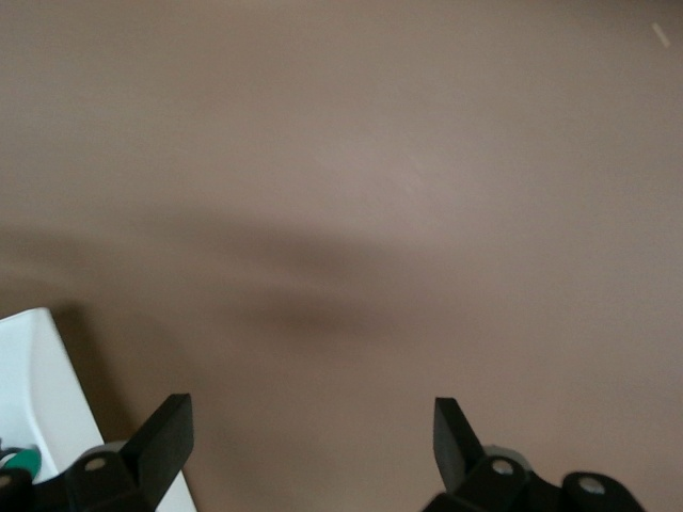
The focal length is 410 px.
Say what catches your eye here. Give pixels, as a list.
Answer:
- green cap [19, 461]

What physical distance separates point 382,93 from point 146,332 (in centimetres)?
35.7

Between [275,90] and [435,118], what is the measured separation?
0.164m

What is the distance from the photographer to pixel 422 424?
45.8 centimetres

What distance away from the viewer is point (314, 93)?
0.415 m

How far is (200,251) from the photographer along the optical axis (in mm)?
438

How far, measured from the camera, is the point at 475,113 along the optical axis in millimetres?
415

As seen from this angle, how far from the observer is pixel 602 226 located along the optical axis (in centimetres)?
42.7

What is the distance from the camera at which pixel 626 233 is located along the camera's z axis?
427mm

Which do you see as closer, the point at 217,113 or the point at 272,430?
the point at 217,113

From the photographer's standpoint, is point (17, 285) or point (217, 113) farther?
point (17, 285)

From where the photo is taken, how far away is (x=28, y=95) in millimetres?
421

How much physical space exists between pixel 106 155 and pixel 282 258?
0.212m

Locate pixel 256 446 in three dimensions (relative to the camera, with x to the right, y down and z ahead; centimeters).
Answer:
(-9.9, 21.4, 46.6)

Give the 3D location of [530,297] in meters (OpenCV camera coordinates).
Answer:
(0.199, 0.042, 0.437)

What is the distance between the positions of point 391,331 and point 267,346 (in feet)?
0.444

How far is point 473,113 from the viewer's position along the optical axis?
16.33 inches
